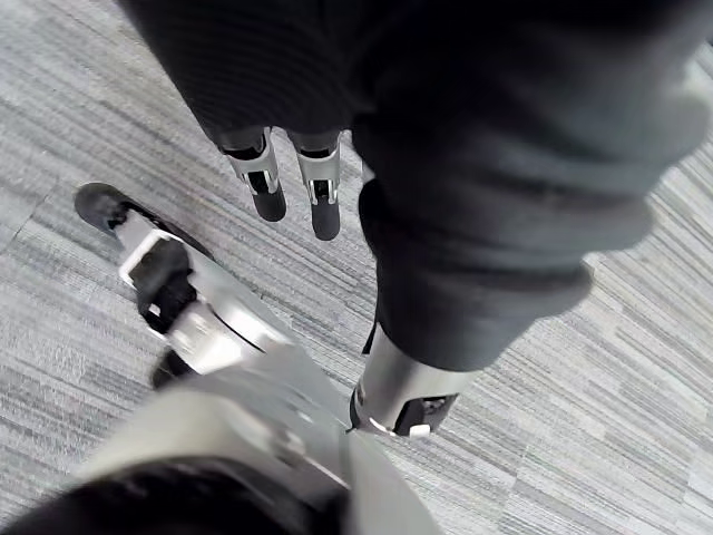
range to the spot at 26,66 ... 48 centimetres.
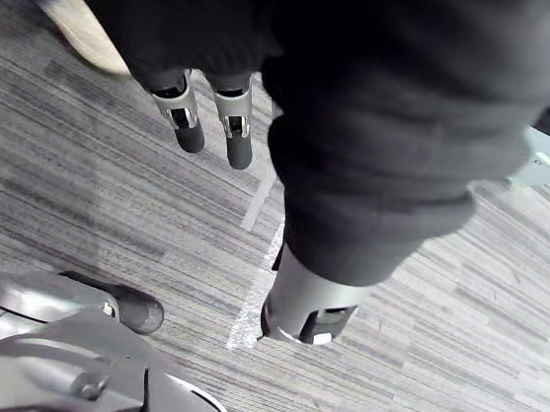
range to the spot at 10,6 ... 49 centimetres.
